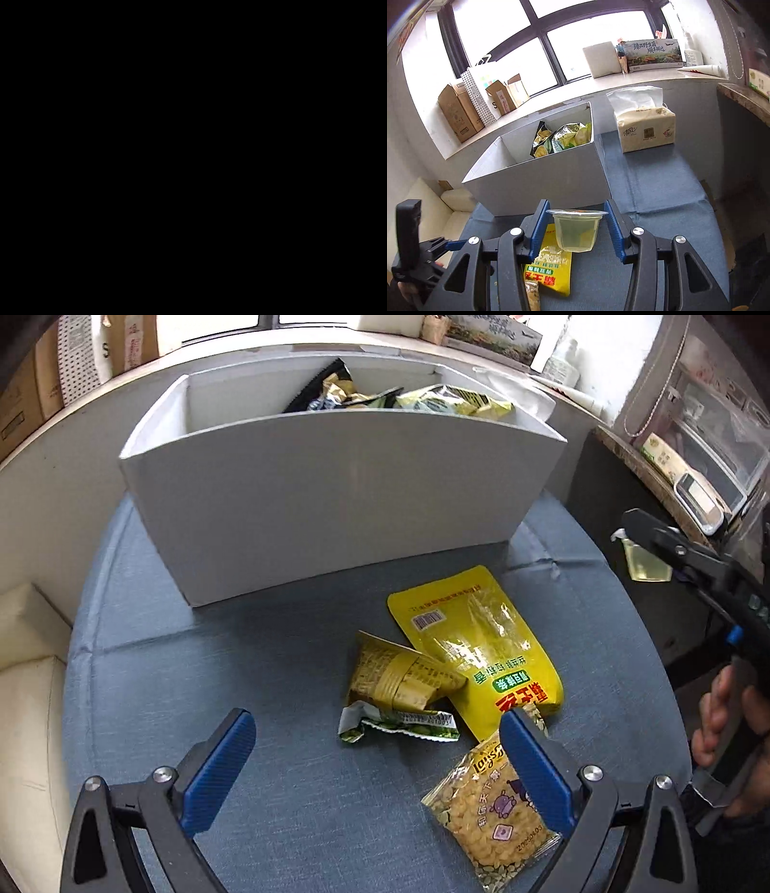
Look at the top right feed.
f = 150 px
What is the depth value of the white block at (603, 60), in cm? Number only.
58.2
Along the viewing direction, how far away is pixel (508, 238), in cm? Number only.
6.5
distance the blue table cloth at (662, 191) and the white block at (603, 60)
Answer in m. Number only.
0.673
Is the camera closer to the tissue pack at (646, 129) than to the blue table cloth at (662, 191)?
no
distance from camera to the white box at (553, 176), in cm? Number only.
20.9
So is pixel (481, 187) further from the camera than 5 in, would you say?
yes
